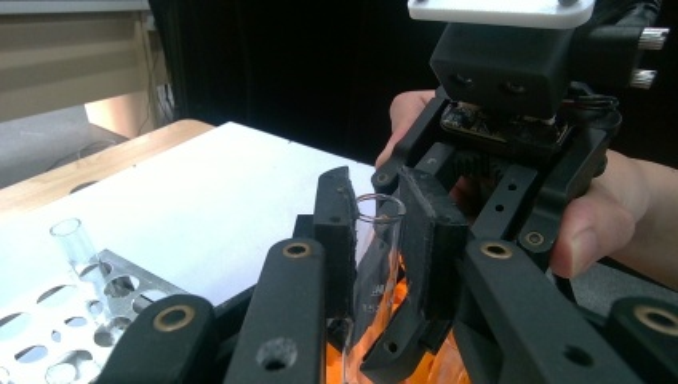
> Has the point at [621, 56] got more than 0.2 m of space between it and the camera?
No
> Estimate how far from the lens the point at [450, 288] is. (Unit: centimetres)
7.3 cm
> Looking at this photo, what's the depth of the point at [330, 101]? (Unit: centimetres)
122.7 cm
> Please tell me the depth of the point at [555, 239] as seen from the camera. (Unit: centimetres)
11.0 cm
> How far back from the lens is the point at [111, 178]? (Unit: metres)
0.435 m
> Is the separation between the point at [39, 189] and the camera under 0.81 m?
Yes
